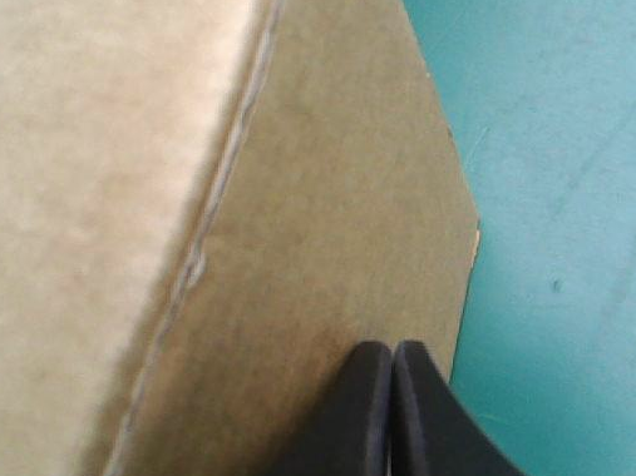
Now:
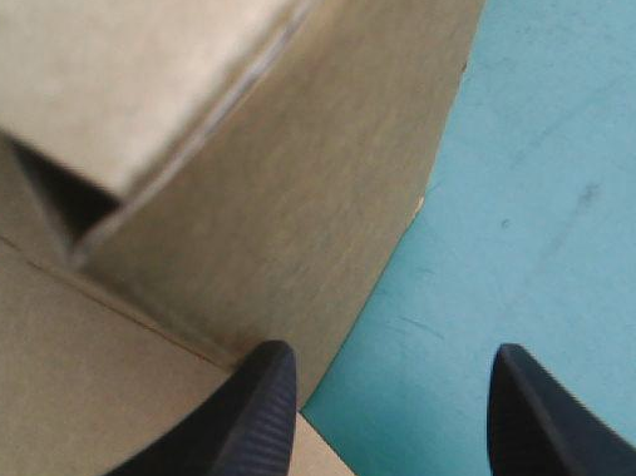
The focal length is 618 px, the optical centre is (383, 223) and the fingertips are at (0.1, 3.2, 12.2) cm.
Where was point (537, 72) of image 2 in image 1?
[561, 101]
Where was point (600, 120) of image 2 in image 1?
out of view
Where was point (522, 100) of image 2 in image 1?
[550, 139]
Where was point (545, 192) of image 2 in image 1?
[595, 239]
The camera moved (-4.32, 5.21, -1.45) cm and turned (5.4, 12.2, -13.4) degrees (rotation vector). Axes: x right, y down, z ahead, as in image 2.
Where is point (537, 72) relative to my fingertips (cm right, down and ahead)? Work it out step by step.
In image 1: (561, 101)
Lens distortion: small
With the camera's turn undone = (561, 101) rotated by (-5.4, -12.2, 13.4) degrees = (440, 191)
Parallax in y = 191 - 72 = 119 px
Pixels from centre = 191 - 223 = -32 px
Depth = (focal length × move down - pixels from centre × move ahead) / parallax = (618 × 5.21 - (-32) × (-1.45)) / 119 = (3219.78 - 46.4) / 119 = 3173.38 / 119 = 26.7 cm
Right of the camera = (x - centre x) × depth / focal length = (537 - 383) × 26.7 / 618 = 6.7 cm
Down from the camera = (y - centre y) × depth / focal length = (72 - 223) × 26.7 / 618 = -6.5 cm
From the fingertips = (right, down, depth) - fingertips = (6.7, -6.5, 26.7) - (0.1, 3.2, 12.2) = (6.6, -9.7, 14.5) cm
Between the fingers? no
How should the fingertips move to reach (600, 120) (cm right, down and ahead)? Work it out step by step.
In image 1: out of view, so can't triangulate
Estimated depth ≈ 26.1 cm
Right of the camera = (x - centre x) × depth / focal length = (600 - 383) × 26.1 / 618 = 9.2 cm
Down from the camera = (y - centre y) × depth / focal length = (120 - 223) × 26.1 / 618 = -4.4 cm
From the fingertips = (right, down, depth) - fingertips = (9.2, -4.4, 26.1) - (0.1, 3.2, 12.2) = (9.1, -7.6, 13.9) cm
Between the fingers? no
